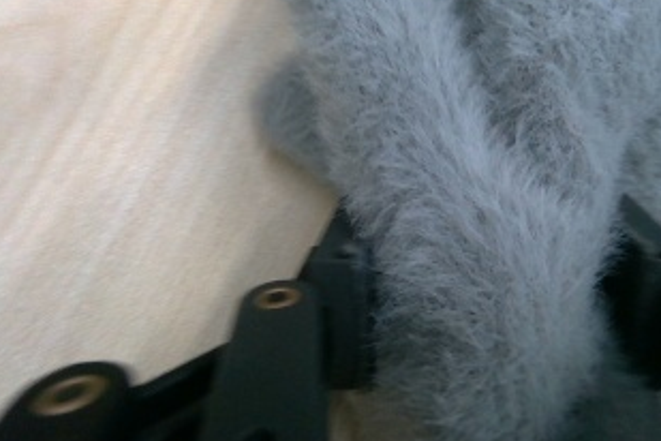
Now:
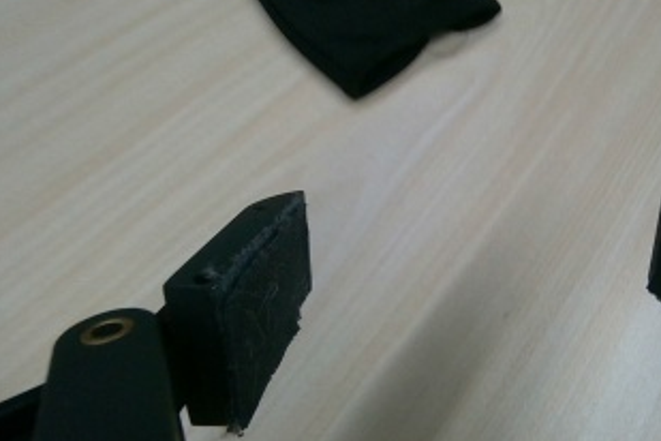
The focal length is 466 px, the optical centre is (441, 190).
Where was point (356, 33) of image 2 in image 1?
out of view
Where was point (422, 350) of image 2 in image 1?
out of view
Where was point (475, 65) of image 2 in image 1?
out of view
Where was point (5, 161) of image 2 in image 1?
out of view
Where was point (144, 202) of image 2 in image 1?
out of view
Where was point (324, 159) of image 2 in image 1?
out of view
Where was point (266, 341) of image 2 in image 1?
on the gripper
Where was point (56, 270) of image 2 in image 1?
out of view
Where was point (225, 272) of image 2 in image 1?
on the gripper
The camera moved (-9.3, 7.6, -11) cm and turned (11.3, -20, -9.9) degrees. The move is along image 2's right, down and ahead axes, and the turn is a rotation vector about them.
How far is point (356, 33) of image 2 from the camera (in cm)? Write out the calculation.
Same point in image 1: out of view, so can't triangulate
Estimated depth ≈ 20.5 cm
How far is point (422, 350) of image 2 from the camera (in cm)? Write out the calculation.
Same point in image 1: out of view, so can't triangulate
Estimated depth ≈ 15.7 cm
